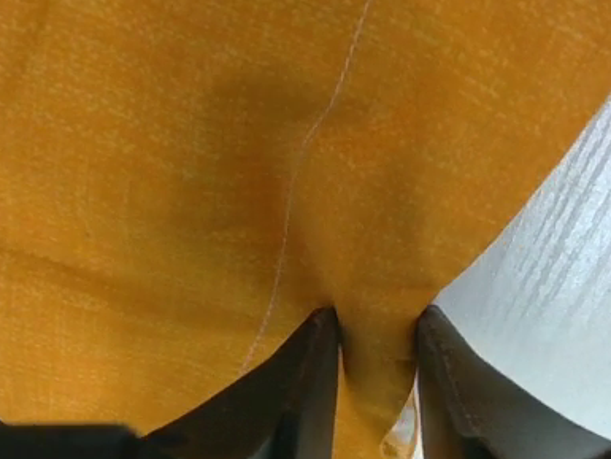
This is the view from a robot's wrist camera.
Please tell me whether the spot at [272, 200] or the spot at [472, 50] is farther from the camera. The spot at [272, 200].
Looking at this photo, what's the depth of the spot at [59, 348]? Roughly is fine. 0.16 meters.
How far does the spot at [103, 343] lie from the point of view of this shot? Roughly is fine. 0.16 meters.
Could you estimate how far the spot at [78, 97] is from the camera? Roughly is fine. 0.13 meters.
From the camera's point of view, is the spot at [434, 185] more than 0.064 meters away? (yes/no) Yes.
Judging from the image, how far is the spot at [472, 50] from the spot at [19, 131]? Roughly is fine. 0.09 meters.
What's the camera's distance to the spot at [19, 131]? Roughly is fine. 0.13 meters.
dist the spot at [78, 97] to the spot at [272, 200]? Roughly is fine. 0.04 meters.
